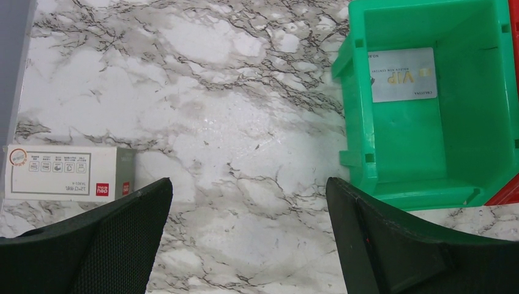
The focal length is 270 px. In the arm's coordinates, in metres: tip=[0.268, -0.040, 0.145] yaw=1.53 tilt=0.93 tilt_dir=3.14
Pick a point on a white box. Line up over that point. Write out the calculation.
White box: pixel (52, 173)
Spot straight below the gripper: (259, 175)
Gap right in the image ≈ -0.200 m
Gap up in the image ≈ 0.003 m
Image right, in the arm's axes = (cos(yaw), sin(yaw)) = (cos(1.53), sin(1.53)) = (0.041, 0.999)
Image up, in the arm's axes = (-sin(yaw), cos(yaw)) = (-0.999, 0.041)
Move = gap right · image right + gap up · image up = -0.200 · (0.041, 0.999) + 0.003 · (-0.999, 0.041) = (-0.011, -0.200) m
New position = tip + move = (0.268, -0.040) + (-0.011, -0.200) = (0.257, -0.240) m
Distance to move = √((-0.011)² + (-0.200)²) = 0.200 m
Already lined up (within 0.02 m)? 0.200 ≥ 0.02, so no
